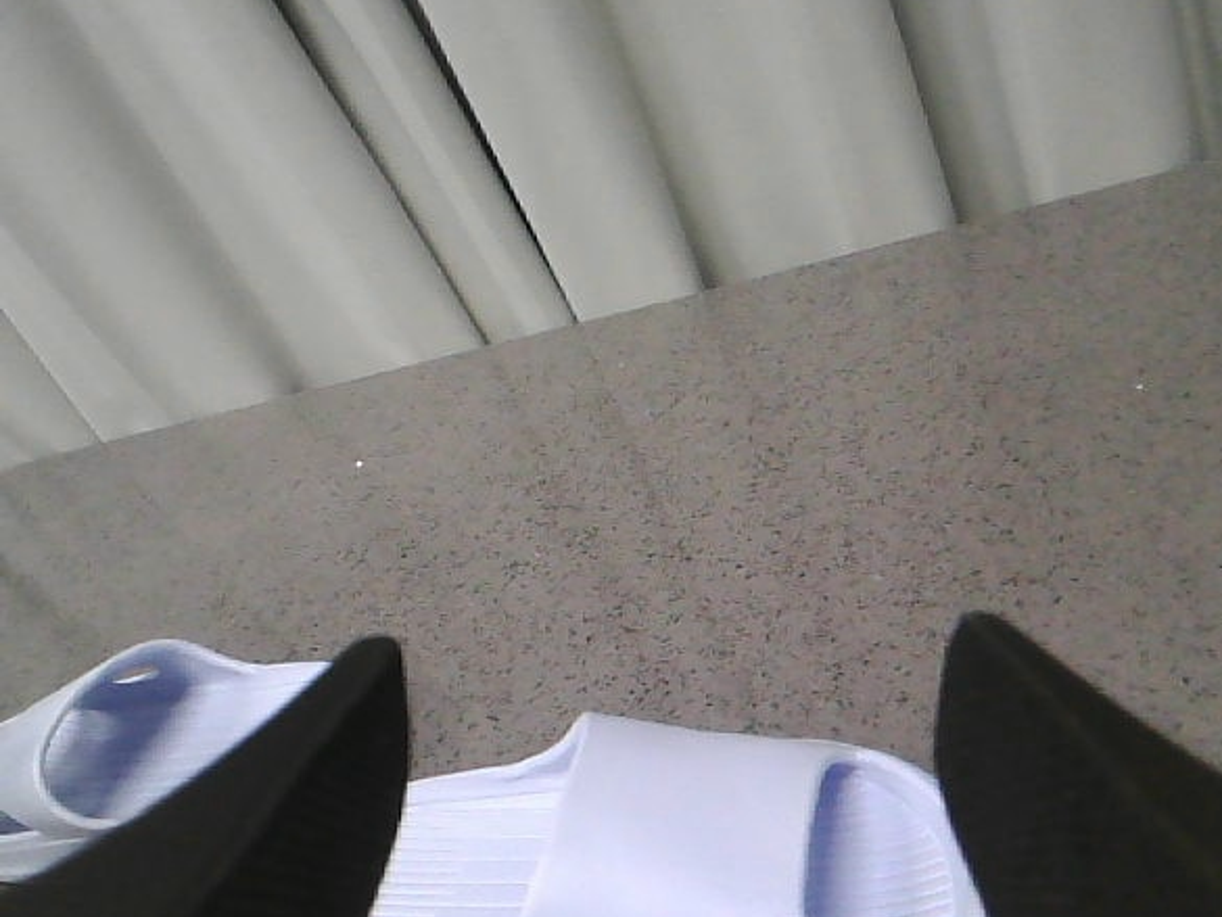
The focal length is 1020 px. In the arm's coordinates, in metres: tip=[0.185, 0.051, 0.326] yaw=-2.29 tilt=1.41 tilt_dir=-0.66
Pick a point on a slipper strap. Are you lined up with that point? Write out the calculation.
Slipper strap: at (690, 851)
Where the gripper would land if lowered vertically: below the picture
Error right in the picture ≈ -0.056 m
Error up in the picture ≈ 0.101 m
Picture right, in the arm's axes = (cos(yaw), sin(yaw)) = (cos(-2.29), sin(-2.29)) = (-0.659, -0.752)
Picture up, in the arm's axes = (-sin(yaw), cos(yaw)) = (0.752, -0.659)
Move = error right × picture right + error up × picture up = -0.056 × (-0.659, -0.752) + 0.101 × (0.752, -0.659) = (0.113, -0.024) m
Goal = tip + move = (0.185, 0.051) + (0.113, -0.024) = (0.298, 0.027) m
Distance to move = √(0.113² + (-0.024)²) = 0.116 m
Lined up (within 0.02 m)? 0.116 ≥ 0.02, so no
